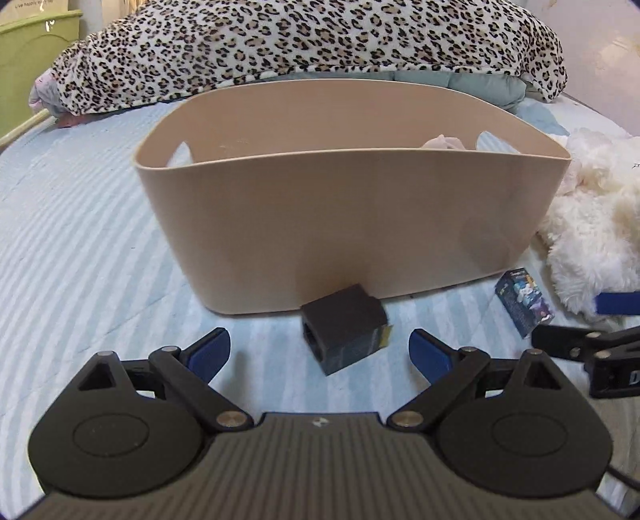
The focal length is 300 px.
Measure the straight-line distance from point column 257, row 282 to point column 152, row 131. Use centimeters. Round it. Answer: My estimate is 12 cm.
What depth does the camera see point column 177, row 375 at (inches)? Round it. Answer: The camera is 3 in from point column 177, row 375.
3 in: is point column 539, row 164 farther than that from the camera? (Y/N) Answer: Y
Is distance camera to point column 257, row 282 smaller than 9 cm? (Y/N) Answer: N
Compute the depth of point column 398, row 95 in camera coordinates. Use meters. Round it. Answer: About 0.28 m from the camera.
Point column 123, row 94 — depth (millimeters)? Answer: Somewhere near 528 mm.
